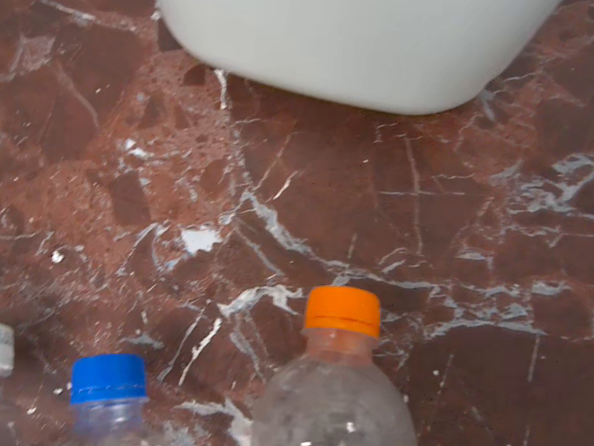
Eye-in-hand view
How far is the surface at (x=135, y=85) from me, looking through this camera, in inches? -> Around 10.3 in.
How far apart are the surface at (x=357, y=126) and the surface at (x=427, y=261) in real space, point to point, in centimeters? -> Around 8.1 cm.
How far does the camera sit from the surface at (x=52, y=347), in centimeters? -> Around 20.6 cm.
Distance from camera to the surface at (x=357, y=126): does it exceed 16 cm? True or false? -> True.
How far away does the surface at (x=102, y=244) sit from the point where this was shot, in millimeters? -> Around 226 mm.
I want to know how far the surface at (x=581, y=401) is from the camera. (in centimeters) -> Around 21.6 cm.
